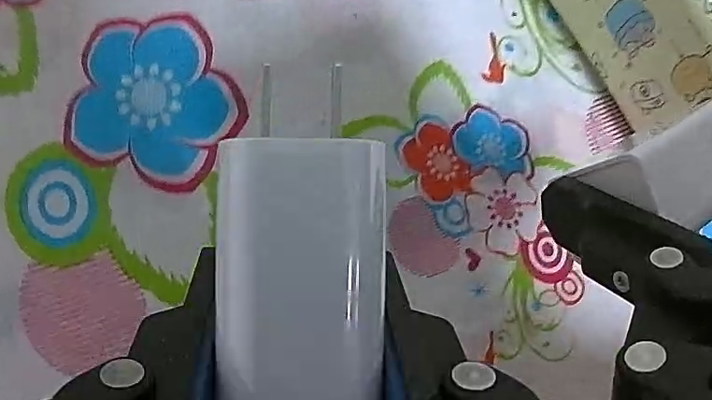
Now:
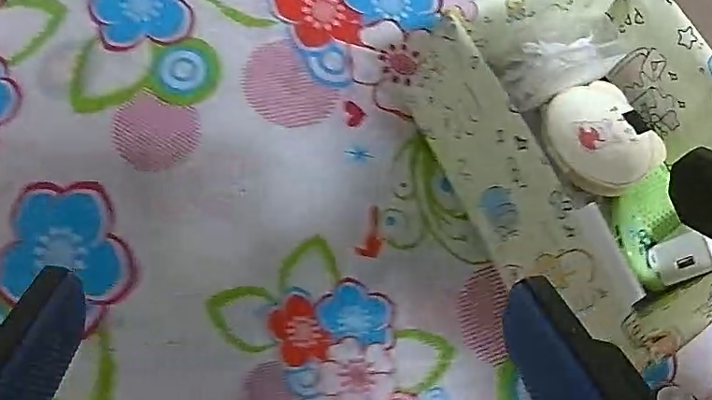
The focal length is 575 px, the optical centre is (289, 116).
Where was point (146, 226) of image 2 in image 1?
[252, 56]
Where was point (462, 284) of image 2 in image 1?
[584, 113]
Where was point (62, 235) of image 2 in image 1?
[149, 73]
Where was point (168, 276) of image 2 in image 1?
[286, 109]
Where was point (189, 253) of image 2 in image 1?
[306, 83]
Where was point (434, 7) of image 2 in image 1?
out of view
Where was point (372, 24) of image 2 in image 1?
out of view
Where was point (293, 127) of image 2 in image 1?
out of view
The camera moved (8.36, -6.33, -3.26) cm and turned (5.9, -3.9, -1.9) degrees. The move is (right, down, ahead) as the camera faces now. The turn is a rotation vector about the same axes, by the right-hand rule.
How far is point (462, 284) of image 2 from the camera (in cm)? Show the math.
In image 1: (584, 113)
Lens distortion: too large to triangulate
Estimated depth ≈ 30.7 cm
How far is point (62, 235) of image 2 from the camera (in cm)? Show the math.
In image 1: (149, 73)
Lens distortion: too large to triangulate
Estimated depth ≈ 31.1 cm
